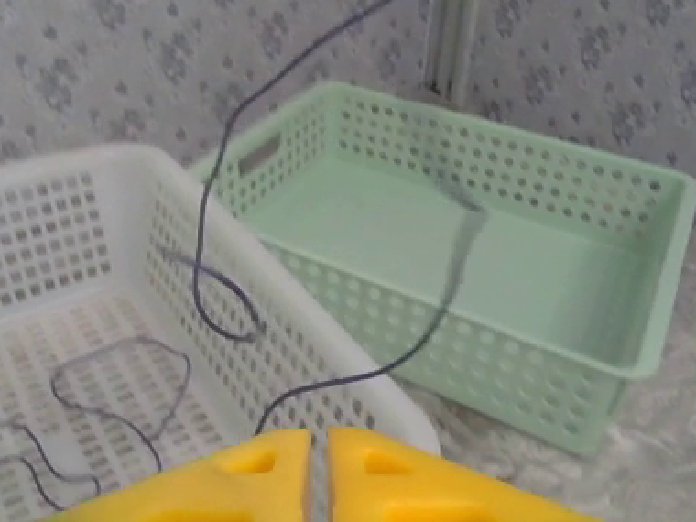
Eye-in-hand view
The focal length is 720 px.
What's the camera depth reading for the spot at (295, 477)? A rough figure will do. Spell it out.
=> eight centimetres
Report the depth value at the spot at (257, 293). A rough figure will do. Spell it out.
=> forty-one centimetres
closest to cam between the spot at (482, 275) and the spot at (565, 411)?
=> the spot at (565, 411)
Could you tell me how far apart the spot at (94, 460) and the spot at (257, 293) really are? A rough figure will do. Spell it out.
=> thirteen centimetres
Does the spot at (94, 460) lie beyond 90 centimetres of the camera?
=> no
Judging from the image, how far is the spot at (565, 411) from the spot at (482, 275)? A rough figure will do. Spell it out.
=> seventeen centimetres
